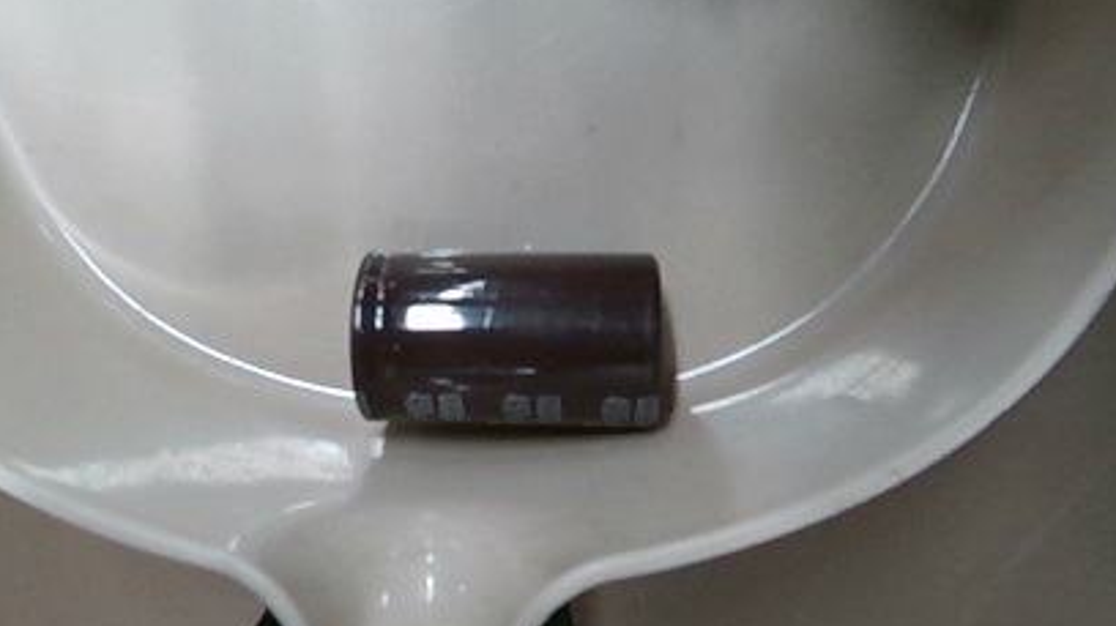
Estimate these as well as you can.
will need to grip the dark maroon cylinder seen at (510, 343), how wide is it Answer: 3.0 cm
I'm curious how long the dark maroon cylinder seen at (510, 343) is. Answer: 5.4 cm
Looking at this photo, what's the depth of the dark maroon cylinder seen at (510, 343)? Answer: 18.1 cm
